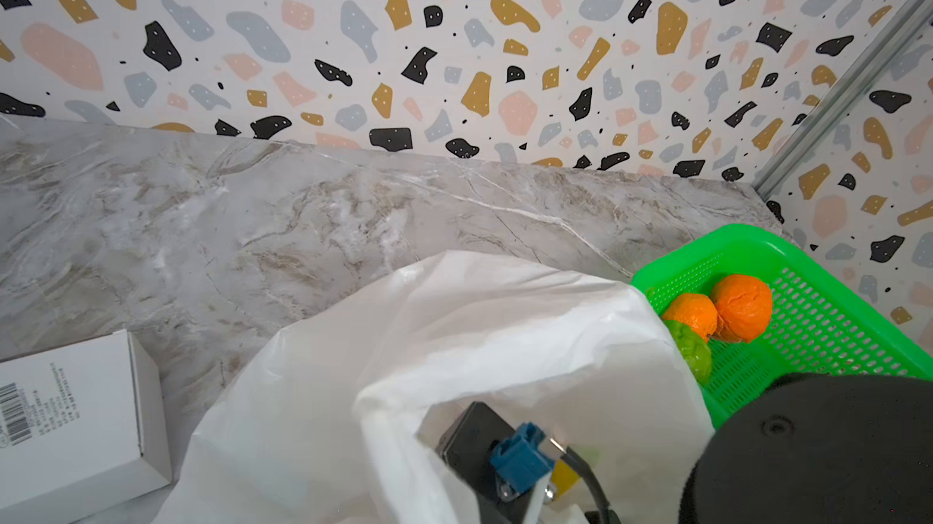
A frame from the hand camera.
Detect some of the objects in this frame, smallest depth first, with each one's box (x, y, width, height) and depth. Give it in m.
- green fruit: [664, 321, 49, 64], 0.356 m
- orange fruit: [661, 293, 57, 48], 0.404 m
- orange fruit: [710, 274, 63, 68], 0.416 m

